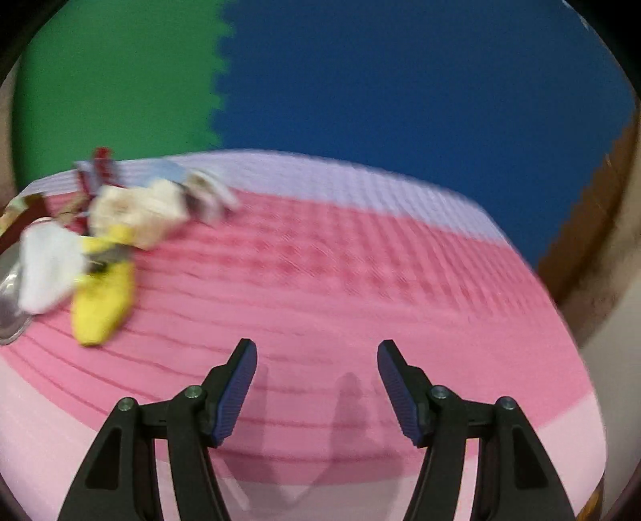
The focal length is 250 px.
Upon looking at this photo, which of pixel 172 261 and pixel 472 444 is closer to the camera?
pixel 472 444

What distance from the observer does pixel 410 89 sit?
0.325 meters

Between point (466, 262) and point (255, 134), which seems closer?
point (466, 262)

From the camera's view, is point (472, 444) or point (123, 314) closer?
point (472, 444)

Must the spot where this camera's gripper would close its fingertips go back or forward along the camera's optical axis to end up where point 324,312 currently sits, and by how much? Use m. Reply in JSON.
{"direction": "forward", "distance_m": 0.048}

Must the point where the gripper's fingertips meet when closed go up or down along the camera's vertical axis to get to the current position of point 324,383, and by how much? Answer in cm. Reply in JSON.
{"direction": "down", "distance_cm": 2.9}

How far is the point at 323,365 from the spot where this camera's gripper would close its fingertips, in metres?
0.027

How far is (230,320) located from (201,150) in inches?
15.69

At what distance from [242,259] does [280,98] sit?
12.83 inches

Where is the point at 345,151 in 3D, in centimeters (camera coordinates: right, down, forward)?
(5.8, -22.7, 41.4)

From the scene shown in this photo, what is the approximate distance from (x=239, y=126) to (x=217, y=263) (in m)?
0.322

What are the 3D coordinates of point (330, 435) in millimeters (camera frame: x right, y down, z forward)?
(9, 88, 113)

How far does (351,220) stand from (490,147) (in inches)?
16.08

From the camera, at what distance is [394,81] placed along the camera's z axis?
0.316m

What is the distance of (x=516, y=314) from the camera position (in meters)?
0.211

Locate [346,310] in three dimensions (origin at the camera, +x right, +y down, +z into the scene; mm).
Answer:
(24, 28, 182)

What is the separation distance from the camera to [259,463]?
0.095m

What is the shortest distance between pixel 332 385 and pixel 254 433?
0.054 metres

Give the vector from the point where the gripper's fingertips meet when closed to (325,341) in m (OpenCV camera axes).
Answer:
(0.006, 0.008, 0.030)

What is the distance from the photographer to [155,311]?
5.87 inches

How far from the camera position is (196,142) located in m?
0.386

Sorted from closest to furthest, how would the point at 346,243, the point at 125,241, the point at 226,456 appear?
1. the point at 226,456
2. the point at 125,241
3. the point at 346,243

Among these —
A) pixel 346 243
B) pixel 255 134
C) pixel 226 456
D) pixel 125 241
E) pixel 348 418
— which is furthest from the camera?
pixel 255 134

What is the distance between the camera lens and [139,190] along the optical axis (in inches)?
7.22

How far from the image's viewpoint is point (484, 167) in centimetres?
41.1

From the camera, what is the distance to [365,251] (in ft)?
0.803

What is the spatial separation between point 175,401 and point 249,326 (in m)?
0.095
